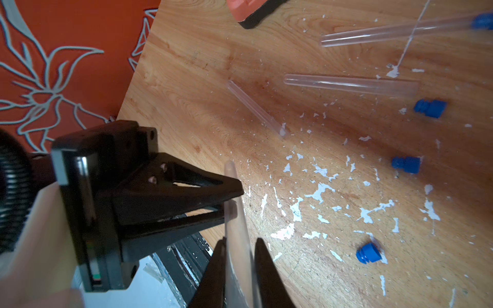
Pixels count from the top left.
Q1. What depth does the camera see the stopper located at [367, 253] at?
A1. 18.8 centimeters

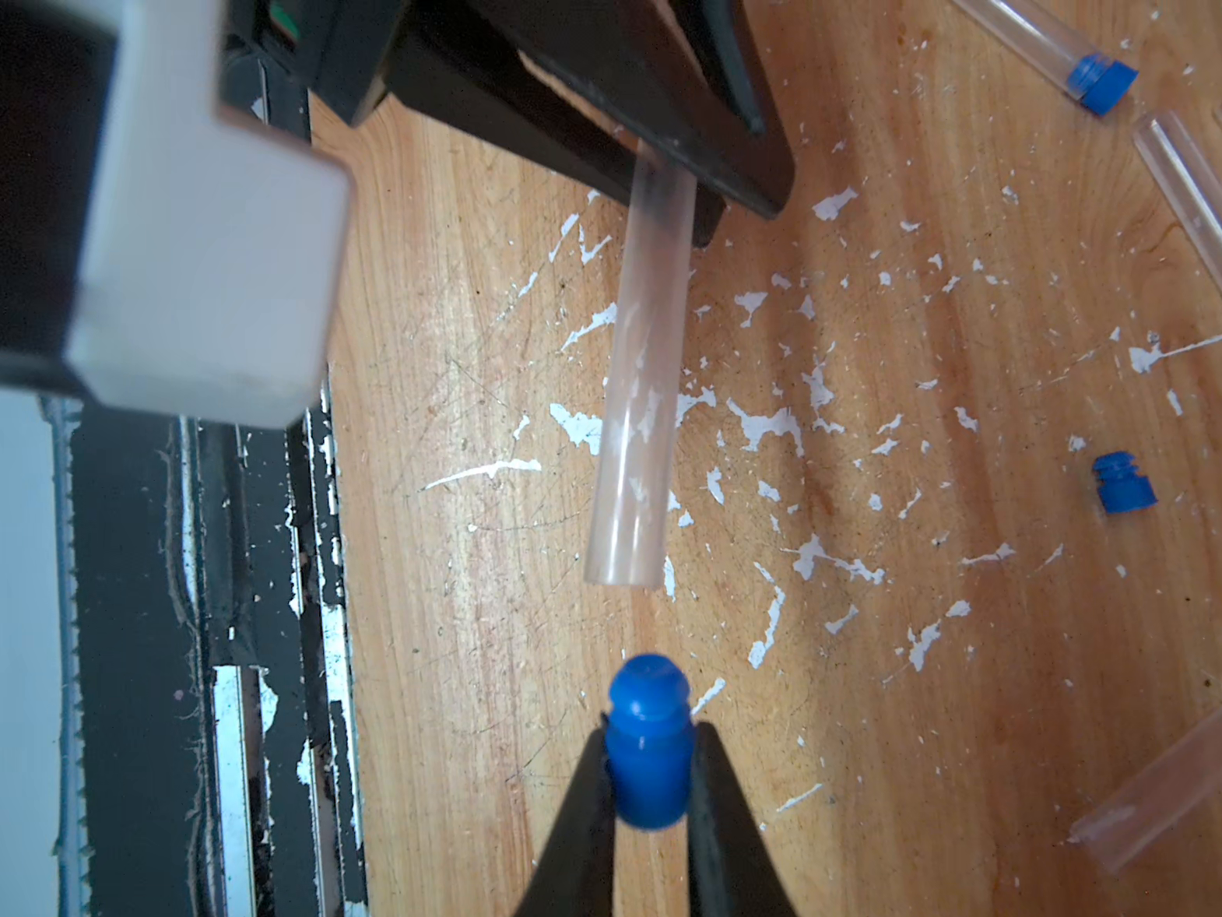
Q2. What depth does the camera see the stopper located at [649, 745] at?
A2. 8.3 centimeters

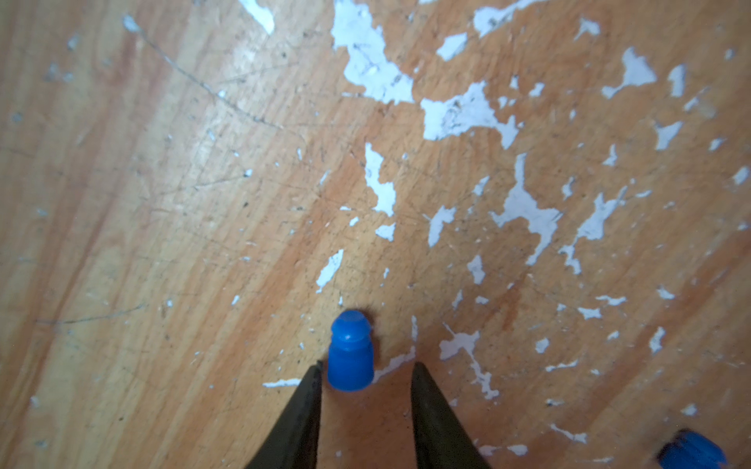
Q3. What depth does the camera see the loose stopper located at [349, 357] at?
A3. 8.8 centimeters

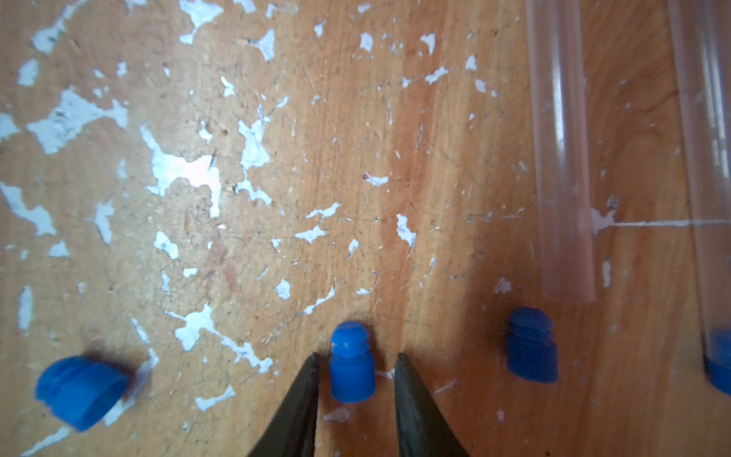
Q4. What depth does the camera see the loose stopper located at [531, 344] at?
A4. 9.1 centimeters

